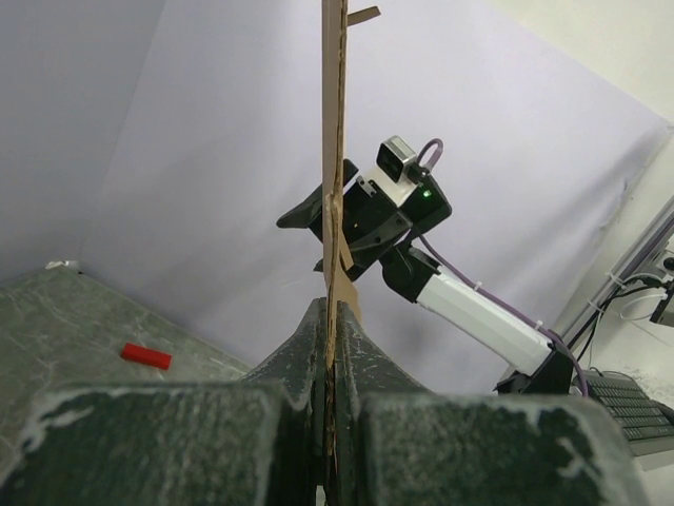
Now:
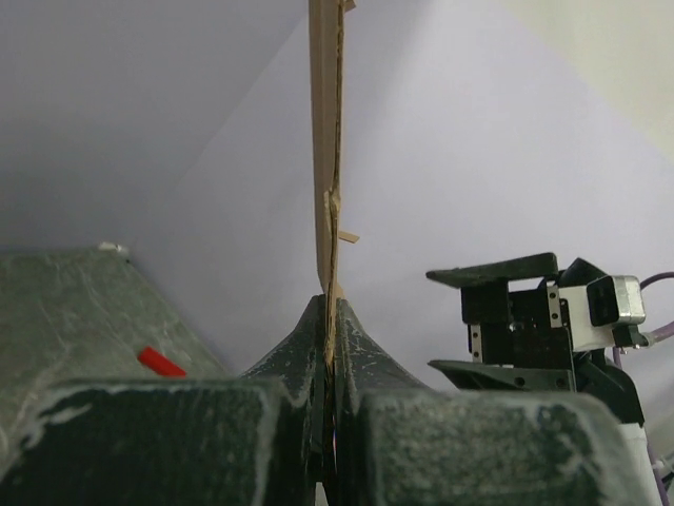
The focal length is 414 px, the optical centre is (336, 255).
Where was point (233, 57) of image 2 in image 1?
[113, 44]
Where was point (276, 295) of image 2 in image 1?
[232, 263]
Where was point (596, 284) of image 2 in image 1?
moved
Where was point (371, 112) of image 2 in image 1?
[267, 65]
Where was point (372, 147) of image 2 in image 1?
[278, 99]
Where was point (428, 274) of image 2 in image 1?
moved
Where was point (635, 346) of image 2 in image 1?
moved
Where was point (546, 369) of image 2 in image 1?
moved
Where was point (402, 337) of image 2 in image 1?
hidden
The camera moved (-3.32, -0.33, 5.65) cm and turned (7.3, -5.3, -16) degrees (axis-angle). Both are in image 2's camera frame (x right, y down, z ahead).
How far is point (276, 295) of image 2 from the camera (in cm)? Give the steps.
Same point in image 1: (232, 263)
Lens distortion: small
With the camera's turn undone = (232, 263) rotated by (-7.3, 5.3, 16) degrees = (265, 291)
Shift in x = 265 − 276 = -11 px
Pixels from centre = 265 − 336 = -71 px
Depth = (focal length × move right − pixels from centre × move ahead) / shift = (414 × (-3.32) − (-71) × 5.65) / (-11) = (-1374.48 − (-401.15)) / (-11) = -973.33 / (-11) = 88.5 cm
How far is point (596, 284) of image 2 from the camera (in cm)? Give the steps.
Same point in image 1: it moved, so can't triangulate
Estimated depth ≈ 36.6 cm
